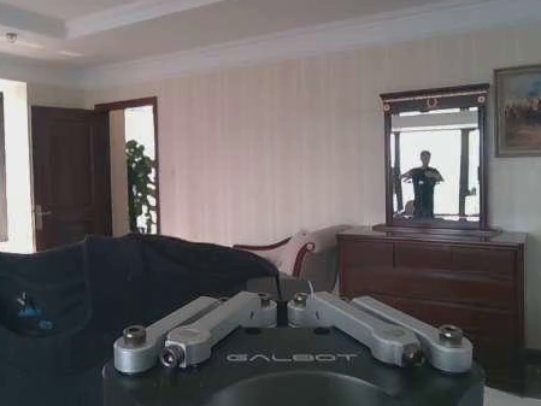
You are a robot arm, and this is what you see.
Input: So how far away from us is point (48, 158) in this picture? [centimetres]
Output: 466cm
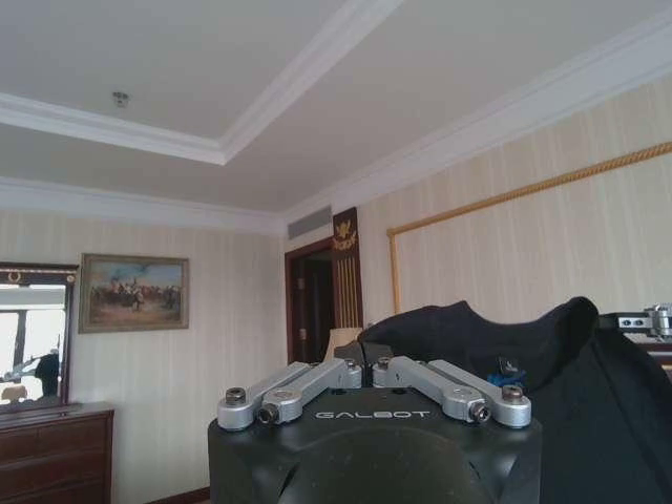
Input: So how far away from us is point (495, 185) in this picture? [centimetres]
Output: 230cm
